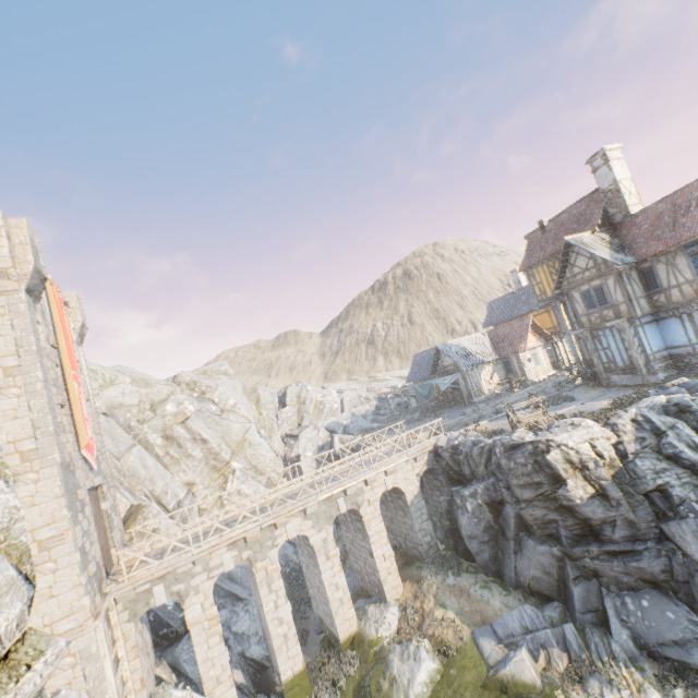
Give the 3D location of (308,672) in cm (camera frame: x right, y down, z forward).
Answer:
(-202, 1597, 1723)

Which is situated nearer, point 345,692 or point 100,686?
point 100,686

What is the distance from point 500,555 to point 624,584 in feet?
16.9

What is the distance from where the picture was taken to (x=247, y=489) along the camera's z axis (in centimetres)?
3075

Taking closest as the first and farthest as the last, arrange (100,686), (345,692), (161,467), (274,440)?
1. (100,686)
2. (345,692)
3. (161,467)
4. (274,440)

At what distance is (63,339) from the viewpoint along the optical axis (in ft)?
50.8

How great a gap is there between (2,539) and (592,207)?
31661 mm

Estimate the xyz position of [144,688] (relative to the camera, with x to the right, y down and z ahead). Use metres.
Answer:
(-8.04, 13.35, 13.72)

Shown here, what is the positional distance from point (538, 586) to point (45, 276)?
985 inches

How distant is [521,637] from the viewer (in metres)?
14.1

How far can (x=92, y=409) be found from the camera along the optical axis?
19.4 m

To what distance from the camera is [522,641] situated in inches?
550

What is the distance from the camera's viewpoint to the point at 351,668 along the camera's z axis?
15.8 metres

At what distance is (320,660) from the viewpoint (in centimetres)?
1770

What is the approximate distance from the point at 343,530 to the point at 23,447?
17.0m

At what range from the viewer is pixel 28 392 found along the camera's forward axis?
1231 centimetres

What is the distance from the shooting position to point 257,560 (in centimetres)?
1644

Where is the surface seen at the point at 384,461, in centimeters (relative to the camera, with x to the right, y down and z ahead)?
(209, 665, 2056)

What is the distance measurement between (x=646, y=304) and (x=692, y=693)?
57.5ft

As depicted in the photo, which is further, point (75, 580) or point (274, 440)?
point (274, 440)

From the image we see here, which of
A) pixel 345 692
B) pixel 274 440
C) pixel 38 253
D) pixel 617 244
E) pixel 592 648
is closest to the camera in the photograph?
pixel 592 648

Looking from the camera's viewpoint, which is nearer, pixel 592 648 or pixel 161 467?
pixel 592 648

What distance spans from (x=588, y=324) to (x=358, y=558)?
21.0 metres
